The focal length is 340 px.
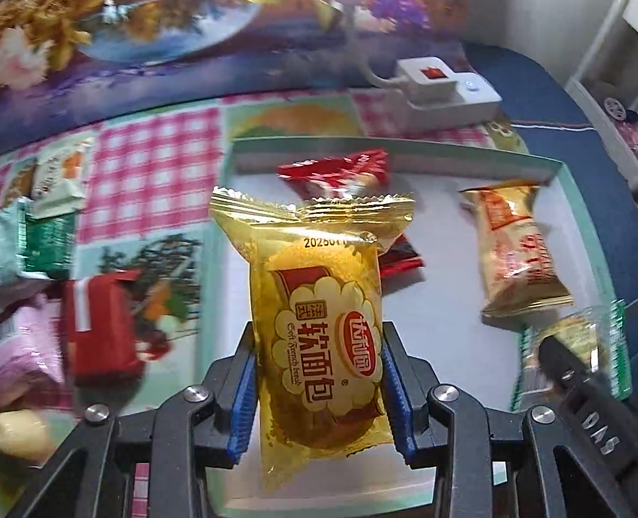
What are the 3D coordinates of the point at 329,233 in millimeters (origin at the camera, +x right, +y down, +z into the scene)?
(3, -8, 107)

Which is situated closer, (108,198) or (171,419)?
(171,419)

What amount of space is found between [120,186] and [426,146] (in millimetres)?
246

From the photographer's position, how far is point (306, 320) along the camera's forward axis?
0.096 meters

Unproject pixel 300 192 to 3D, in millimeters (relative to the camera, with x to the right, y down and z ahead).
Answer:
(-11, -40, 200)

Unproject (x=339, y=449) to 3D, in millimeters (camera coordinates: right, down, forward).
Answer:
(7, 63, 99)

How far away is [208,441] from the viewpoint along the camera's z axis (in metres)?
0.067

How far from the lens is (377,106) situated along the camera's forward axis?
29.2 cm

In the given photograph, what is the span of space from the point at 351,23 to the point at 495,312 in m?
0.218

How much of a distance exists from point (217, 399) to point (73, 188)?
239 mm

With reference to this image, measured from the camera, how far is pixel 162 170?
24.3cm

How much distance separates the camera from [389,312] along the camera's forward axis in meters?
0.207

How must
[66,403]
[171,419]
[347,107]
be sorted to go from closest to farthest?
[171,419] → [66,403] → [347,107]

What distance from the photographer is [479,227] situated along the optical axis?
0.226 meters

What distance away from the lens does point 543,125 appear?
312 millimetres

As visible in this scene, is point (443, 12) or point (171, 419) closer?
point (171, 419)

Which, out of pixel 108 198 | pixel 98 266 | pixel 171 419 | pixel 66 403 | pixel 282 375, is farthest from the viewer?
pixel 108 198

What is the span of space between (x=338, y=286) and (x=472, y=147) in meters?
0.205

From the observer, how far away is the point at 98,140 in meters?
0.254

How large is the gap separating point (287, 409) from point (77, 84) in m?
0.333

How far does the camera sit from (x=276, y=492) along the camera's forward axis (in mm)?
158

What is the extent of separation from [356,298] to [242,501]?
0.479 feet

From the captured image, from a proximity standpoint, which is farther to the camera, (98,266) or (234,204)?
(98,266)
